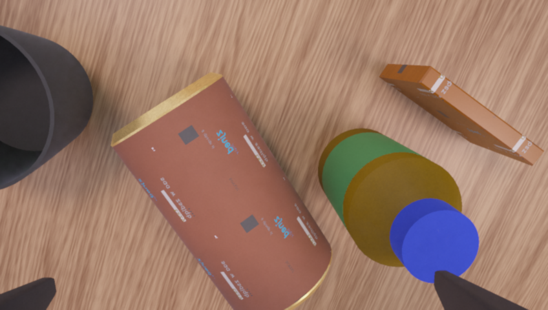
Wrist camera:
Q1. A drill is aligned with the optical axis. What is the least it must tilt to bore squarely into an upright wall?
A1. 76°.

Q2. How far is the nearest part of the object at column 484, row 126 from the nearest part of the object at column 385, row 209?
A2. 2.7 centimeters.

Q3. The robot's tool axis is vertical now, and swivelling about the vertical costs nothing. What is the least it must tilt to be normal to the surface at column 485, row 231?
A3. 0°.

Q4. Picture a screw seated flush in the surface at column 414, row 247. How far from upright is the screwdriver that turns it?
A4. 0°.

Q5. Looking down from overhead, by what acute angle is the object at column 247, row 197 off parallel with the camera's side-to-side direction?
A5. 59°.

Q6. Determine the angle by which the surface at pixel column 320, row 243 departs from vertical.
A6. 24°.

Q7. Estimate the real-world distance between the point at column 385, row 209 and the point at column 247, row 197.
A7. 6.4 centimeters.

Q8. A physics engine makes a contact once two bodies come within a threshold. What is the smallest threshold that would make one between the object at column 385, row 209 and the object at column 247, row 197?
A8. 1.3 centimeters.

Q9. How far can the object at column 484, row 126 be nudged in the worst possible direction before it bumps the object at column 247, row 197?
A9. 7.7 centimeters.

